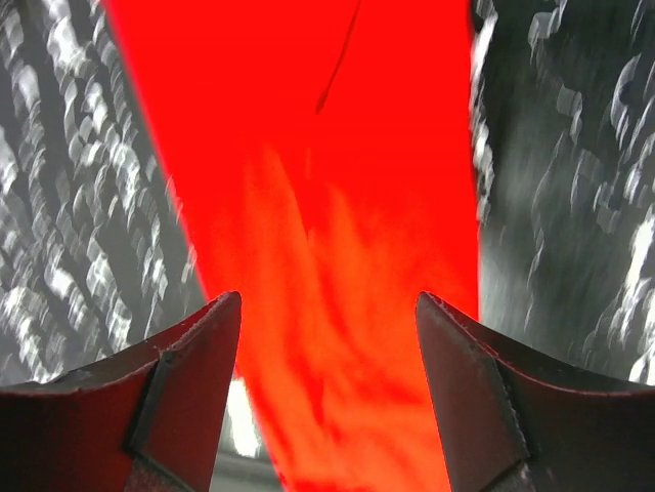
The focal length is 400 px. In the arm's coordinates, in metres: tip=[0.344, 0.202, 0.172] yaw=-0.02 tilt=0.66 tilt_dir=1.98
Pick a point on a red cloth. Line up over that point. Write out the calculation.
Red cloth: at (333, 214)
Spot straight below the gripper: (394, 221)
Offset right in the image ≈ -0.046 m
Offset up in the image ≈ 0.002 m
Image right, in the arm's axes = (cos(yaw), sin(yaw)) = (cos(-0.02), sin(-0.02)) = (1.000, -0.020)
Image up, in the arm's axes = (-sin(yaw), cos(yaw)) = (0.020, 1.000)
Move = offset right * image right + offset up * image up = -0.046 * (1.000, -0.020) + 0.002 * (0.020, 1.000) = (-0.046, 0.003) m
Goal = tip + move = (0.344, 0.202) + (-0.046, 0.003) = (0.298, 0.205) m
Distance to move = sqrt((-0.046)^2 + 0.003^2) = 0.046 m
Lined up to begin with (within 0.02 m)? 0.046 >= 0.02, so no
